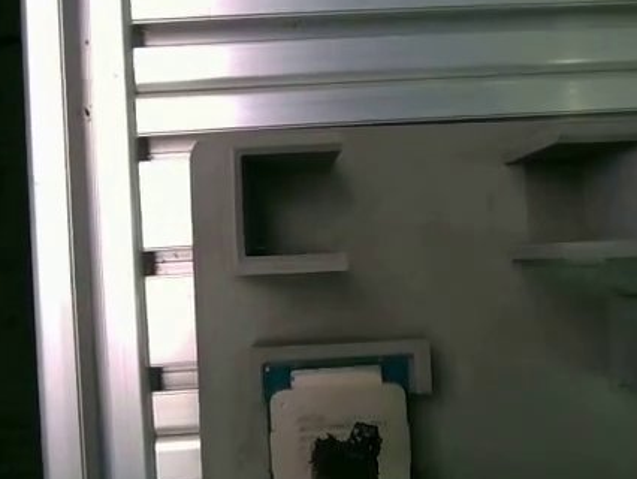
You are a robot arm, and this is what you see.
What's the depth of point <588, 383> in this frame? ~207 mm
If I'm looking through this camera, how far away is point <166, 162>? ~205 mm
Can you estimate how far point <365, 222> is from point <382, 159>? ~22 mm
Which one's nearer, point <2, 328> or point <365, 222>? point <365, 222>
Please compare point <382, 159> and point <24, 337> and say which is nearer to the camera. point <382, 159>
